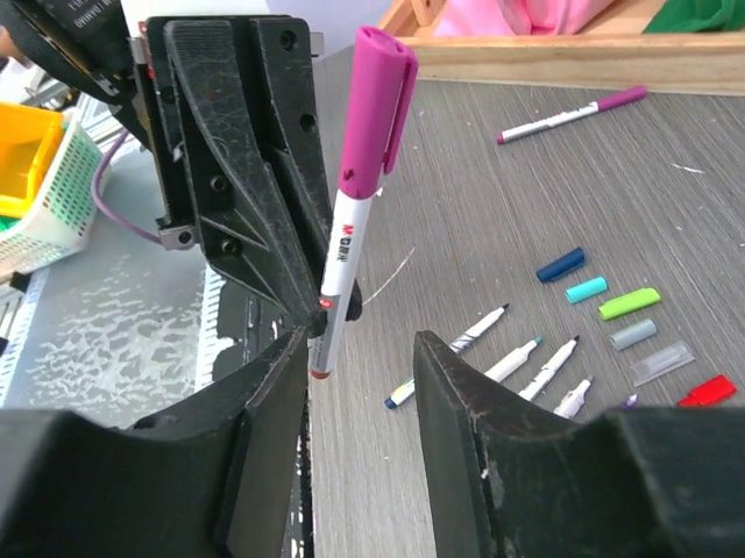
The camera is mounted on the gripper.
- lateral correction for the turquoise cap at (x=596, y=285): right: 7 in
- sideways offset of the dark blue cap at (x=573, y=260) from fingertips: right: 7 in
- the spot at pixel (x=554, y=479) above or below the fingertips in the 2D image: below
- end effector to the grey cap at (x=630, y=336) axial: 4 in
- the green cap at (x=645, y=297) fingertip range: 11 in
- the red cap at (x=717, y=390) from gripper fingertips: 11 in
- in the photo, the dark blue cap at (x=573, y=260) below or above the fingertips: above
